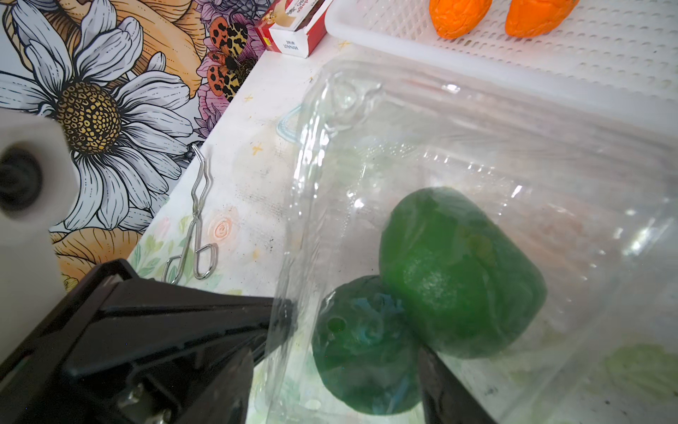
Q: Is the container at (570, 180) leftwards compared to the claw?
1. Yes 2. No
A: 2
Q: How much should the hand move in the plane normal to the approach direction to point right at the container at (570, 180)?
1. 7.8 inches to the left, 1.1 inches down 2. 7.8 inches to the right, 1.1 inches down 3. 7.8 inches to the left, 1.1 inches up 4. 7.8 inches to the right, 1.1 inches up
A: 4
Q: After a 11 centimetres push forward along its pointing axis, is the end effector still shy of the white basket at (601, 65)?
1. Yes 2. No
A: 1
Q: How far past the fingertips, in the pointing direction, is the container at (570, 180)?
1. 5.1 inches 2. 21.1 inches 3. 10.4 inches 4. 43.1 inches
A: 1
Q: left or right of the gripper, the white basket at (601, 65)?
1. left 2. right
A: 2
